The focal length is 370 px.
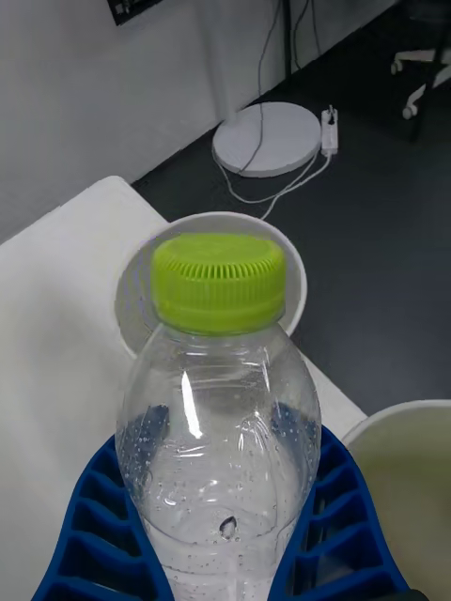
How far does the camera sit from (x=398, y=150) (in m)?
1.76

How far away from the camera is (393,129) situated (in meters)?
1.85

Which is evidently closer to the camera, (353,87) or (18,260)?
(18,260)

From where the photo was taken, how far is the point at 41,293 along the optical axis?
0.72 m

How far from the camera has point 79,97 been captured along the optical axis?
1.51 metres

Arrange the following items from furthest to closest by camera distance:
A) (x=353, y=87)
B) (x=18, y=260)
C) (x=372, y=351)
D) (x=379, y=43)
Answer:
(x=379, y=43)
(x=353, y=87)
(x=372, y=351)
(x=18, y=260)

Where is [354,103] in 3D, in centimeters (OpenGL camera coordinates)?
(72.9, 109.7, -200.6)

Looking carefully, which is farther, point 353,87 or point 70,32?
point 353,87

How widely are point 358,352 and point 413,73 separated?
67.67 inches

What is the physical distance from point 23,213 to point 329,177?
4.702ft

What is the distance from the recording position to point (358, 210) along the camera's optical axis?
5.315 feet

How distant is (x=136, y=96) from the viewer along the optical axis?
1.67 metres

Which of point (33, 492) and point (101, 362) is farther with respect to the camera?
point (101, 362)

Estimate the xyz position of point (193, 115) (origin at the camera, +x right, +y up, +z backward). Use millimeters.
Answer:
(-151, 989, -1935)

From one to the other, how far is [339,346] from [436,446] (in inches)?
41.05

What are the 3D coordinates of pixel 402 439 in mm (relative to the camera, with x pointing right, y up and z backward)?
(154, -116, -312)

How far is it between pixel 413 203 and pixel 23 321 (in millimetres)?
1573

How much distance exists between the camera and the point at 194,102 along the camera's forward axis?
1.89m

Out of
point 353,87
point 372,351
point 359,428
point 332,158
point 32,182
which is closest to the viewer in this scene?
point 359,428

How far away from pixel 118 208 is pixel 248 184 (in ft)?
3.75

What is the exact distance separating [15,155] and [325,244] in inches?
52.63

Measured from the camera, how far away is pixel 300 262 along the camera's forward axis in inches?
14.90

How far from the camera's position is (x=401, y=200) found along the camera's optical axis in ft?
5.27
